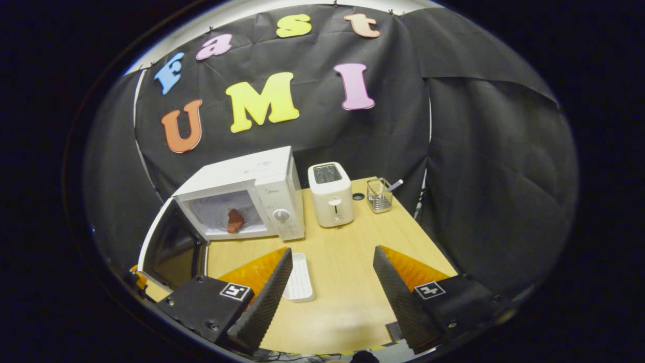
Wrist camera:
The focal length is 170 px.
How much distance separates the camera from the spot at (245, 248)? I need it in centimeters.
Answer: 46.5 cm.
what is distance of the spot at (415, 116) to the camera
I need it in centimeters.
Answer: Looks like 74.1 cm.
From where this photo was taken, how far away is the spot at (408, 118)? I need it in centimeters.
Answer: Depth: 74.9 cm.
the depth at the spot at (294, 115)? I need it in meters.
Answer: I'd say 0.737 m.
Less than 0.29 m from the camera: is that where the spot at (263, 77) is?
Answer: nope
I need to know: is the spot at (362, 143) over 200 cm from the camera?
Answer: nope
